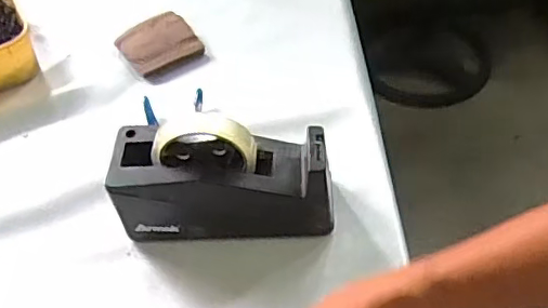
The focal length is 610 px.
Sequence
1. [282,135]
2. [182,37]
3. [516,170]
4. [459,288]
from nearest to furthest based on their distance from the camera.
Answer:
[459,288], [282,135], [182,37], [516,170]

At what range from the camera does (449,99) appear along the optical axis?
1965 mm

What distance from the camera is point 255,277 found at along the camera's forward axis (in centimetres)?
59.0

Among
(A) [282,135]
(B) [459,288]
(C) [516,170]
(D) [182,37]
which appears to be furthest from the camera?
(C) [516,170]

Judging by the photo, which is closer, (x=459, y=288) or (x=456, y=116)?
(x=459, y=288)

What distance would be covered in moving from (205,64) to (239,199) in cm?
28.1

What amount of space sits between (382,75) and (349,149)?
1.40 m

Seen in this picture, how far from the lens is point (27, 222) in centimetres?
64.0

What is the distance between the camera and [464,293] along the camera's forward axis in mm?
342

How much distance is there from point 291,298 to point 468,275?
24.9cm

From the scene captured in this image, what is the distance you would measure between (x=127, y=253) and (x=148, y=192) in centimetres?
9.4

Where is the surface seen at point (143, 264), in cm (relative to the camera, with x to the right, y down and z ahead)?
(-12.8, 10.8, 60.3)

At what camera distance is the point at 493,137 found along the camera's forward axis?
178.9 centimetres

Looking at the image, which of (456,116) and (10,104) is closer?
(10,104)

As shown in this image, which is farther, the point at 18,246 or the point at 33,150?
the point at 33,150

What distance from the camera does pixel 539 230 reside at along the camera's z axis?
1.155 feet

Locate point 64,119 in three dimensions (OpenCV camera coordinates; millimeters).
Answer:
(-254, -42, 744)

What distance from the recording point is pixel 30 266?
0.62m

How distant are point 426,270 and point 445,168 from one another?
1493 mm

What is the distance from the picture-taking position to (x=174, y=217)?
57.8 centimetres

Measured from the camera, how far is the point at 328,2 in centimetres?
88.7

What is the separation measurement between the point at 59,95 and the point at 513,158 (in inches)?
55.42

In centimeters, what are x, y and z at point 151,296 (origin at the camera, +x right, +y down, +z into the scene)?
(-11.7, 13.6, 58.5)
